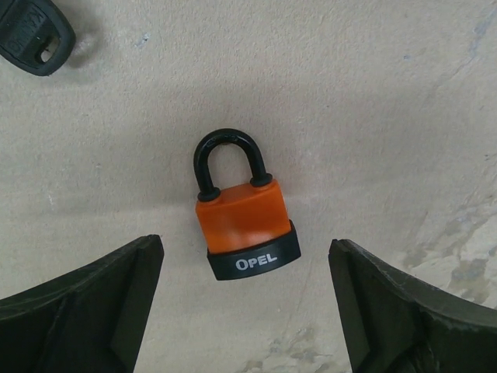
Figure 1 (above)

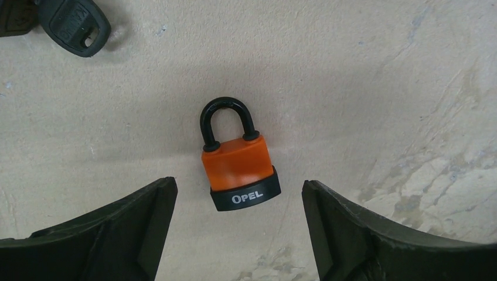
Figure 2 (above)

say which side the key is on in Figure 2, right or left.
left
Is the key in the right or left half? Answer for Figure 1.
left
